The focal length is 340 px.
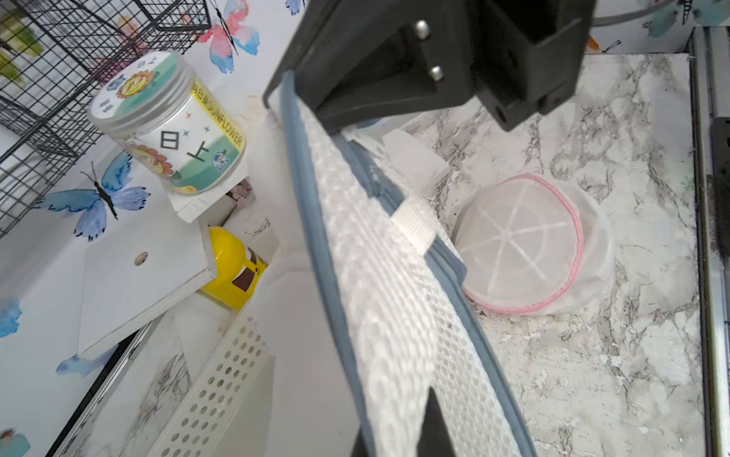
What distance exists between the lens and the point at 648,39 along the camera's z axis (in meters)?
0.549

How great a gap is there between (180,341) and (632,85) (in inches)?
31.31

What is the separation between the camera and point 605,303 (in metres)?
0.372

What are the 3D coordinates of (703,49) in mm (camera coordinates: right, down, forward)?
(543, -269, 483)

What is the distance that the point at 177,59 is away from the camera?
28.6 cm

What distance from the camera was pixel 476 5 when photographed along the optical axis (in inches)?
3.76

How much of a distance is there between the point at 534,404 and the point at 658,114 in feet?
1.418

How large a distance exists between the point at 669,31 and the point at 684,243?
40.0 centimetres

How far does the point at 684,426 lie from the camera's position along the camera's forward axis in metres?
0.301

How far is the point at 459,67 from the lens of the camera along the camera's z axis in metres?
0.108

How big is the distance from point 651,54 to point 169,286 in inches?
30.21

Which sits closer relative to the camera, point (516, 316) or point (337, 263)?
point (337, 263)

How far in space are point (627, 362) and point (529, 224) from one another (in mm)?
164

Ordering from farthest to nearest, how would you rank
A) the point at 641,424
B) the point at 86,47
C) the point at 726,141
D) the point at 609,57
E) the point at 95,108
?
the point at 609,57 > the point at 86,47 > the point at 726,141 > the point at 641,424 > the point at 95,108

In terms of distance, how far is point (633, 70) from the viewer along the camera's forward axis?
1.675 feet

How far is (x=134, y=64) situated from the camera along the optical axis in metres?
0.304

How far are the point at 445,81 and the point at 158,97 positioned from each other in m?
0.242

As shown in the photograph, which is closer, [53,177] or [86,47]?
[53,177]

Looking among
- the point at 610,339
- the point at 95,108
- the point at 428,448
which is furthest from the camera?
the point at 610,339

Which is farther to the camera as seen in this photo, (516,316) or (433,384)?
(516,316)

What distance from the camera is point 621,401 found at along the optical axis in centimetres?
32.7

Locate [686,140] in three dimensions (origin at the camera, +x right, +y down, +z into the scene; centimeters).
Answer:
(44.5, -11.4, 42.6)

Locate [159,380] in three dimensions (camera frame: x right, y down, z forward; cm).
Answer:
(-29.1, 20.1, 53.2)
